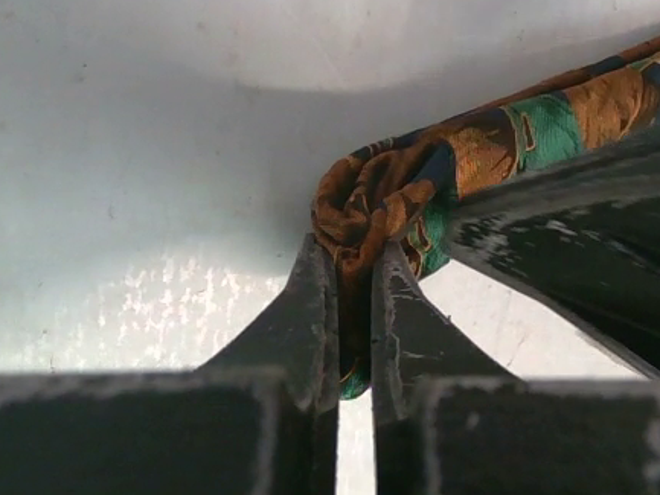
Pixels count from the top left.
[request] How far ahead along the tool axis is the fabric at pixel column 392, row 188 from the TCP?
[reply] 1.3 cm
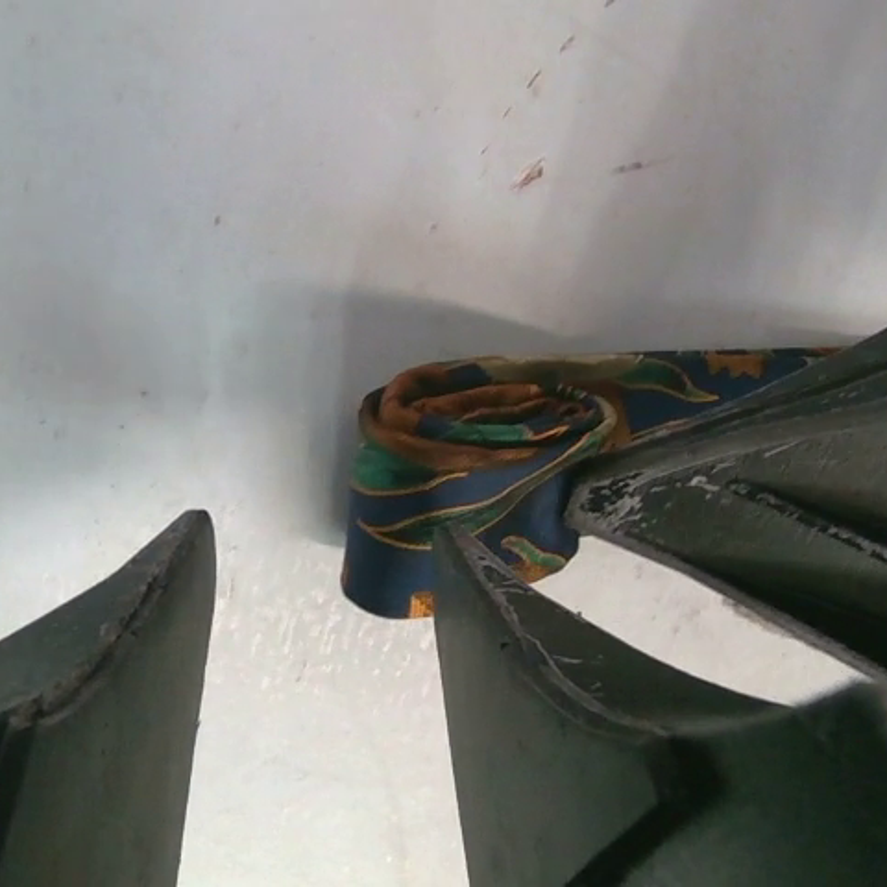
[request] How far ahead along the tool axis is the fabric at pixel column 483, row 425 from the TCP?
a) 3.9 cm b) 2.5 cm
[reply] b
